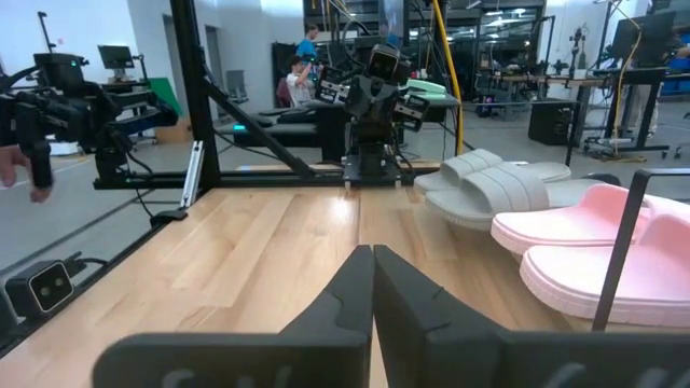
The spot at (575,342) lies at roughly 0.035 meters from the camera.
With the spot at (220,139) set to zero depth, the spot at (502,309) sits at -0.441 meters.
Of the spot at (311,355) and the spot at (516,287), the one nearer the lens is the spot at (311,355).
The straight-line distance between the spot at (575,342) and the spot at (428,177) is 0.563 meters.
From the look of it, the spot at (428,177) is 0.584 meters from the camera.
